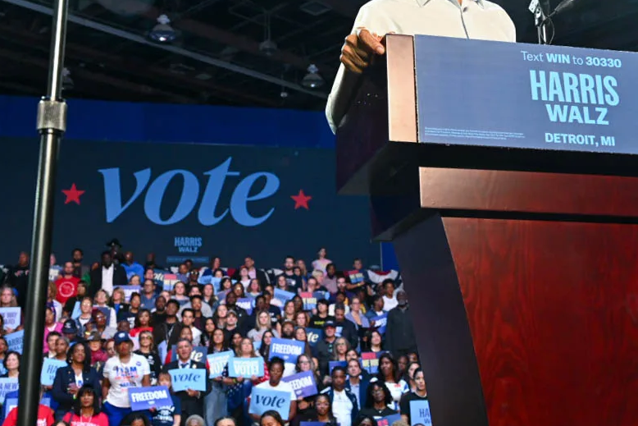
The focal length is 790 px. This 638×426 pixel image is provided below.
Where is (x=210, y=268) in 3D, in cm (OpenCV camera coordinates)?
(-182, 91, 1334)

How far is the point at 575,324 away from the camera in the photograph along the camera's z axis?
1.33 metres

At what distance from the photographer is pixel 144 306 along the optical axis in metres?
9.84

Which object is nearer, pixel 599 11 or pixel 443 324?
pixel 443 324

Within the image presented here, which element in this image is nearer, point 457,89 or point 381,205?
point 457,89

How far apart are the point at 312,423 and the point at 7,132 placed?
890 centimetres

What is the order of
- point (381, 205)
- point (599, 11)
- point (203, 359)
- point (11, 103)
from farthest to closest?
point (11, 103) > point (599, 11) > point (203, 359) > point (381, 205)

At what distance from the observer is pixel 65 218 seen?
13.2 m

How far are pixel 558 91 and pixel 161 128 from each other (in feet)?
43.8

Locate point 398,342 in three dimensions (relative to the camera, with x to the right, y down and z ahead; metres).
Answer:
(0.95, 1.54, 9.62)

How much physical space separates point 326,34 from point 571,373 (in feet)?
39.0

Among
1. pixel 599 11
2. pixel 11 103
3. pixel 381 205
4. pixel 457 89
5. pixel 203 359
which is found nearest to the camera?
pixel 457 89

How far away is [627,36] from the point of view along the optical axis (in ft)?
40.6

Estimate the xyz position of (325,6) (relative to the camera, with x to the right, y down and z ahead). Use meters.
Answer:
(0.11, -3.08, 11.51)

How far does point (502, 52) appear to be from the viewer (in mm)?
1265

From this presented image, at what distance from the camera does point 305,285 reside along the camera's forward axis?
11747 millimetres

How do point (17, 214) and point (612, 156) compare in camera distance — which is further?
point (17, 214)

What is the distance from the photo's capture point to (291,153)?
14.3m

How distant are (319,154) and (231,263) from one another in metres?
2.53

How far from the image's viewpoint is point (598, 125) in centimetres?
128

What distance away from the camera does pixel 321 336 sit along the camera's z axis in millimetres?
9012

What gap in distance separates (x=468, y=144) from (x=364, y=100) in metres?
0.25

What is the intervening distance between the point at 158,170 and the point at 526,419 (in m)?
12.8
